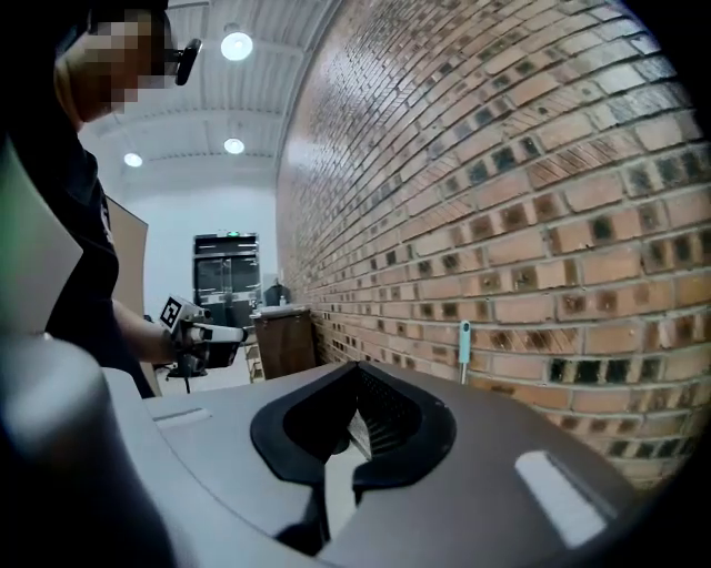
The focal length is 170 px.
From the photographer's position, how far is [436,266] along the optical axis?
1.360 ft

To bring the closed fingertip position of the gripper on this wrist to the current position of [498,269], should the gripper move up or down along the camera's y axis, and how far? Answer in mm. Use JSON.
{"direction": "up", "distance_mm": 76}

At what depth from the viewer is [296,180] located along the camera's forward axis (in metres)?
1.884

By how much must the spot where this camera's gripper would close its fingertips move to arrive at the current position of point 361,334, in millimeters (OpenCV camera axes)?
(26, 204, 664)

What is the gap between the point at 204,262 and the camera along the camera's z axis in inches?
142.54

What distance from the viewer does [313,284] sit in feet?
4.565

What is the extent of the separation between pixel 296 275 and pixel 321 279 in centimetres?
102.4

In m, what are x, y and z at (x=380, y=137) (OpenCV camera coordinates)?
(0.090, -0.562, 0.535)

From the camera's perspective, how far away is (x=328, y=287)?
1.099m

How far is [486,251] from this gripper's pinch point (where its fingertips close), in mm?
360

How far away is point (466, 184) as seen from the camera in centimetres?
31.6

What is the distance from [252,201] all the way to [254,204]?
0.134 meters

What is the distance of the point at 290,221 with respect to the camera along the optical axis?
7.343 feet

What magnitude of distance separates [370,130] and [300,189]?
1.333m

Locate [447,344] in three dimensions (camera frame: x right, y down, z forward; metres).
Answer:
(0.235, 0.169, 0.395)

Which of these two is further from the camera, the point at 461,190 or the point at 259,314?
the point at 259,314

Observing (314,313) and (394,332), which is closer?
(394,332)

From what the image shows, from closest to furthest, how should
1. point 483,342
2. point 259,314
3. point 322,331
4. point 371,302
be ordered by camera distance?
point 483,342 → point 371,302 → point 259,314 → point 322,331

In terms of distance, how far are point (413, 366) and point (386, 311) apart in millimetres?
215

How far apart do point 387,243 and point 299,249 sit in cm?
145.1

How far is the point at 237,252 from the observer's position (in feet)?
13.389

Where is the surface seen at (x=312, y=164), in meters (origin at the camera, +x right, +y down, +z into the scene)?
(-0.391, -1.010, 1.269)

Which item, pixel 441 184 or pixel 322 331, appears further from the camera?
pixel 322 331

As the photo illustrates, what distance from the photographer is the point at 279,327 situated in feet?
3.490

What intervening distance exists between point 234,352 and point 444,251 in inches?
21.20

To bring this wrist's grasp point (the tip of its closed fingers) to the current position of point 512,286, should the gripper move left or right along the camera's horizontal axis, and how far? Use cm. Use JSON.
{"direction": "right", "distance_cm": 31.1}

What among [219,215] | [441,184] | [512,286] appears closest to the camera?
[512,286]
